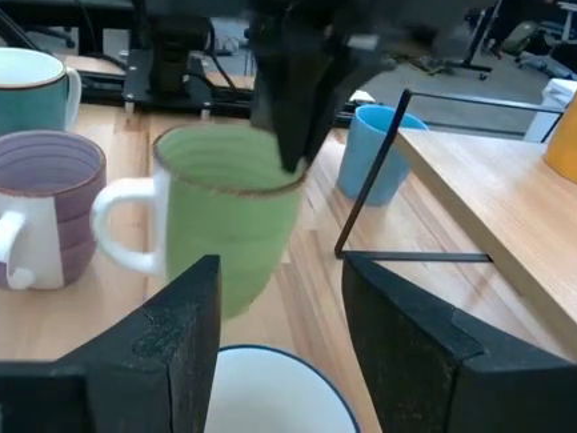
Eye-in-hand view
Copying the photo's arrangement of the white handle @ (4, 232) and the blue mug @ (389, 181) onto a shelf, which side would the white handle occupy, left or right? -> left
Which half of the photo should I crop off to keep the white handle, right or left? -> right
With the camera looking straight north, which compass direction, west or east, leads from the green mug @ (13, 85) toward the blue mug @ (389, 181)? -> east
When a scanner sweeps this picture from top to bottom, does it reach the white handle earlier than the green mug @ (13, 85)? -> no
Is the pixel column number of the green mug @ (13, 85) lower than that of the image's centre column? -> yes
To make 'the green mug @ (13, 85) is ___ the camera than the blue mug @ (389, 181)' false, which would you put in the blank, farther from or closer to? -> farther from
